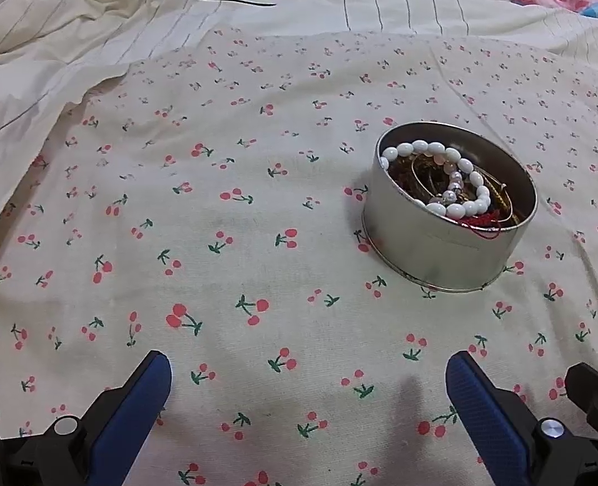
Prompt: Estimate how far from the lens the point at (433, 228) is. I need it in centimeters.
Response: 14.7 cm

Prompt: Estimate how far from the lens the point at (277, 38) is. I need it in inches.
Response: 15.6 in

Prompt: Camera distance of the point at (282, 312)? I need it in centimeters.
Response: 15.7 cm

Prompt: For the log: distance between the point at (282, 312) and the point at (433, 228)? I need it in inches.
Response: 3.1 in

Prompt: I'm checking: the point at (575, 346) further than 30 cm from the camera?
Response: no

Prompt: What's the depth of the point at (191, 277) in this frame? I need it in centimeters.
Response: 16.6 cm

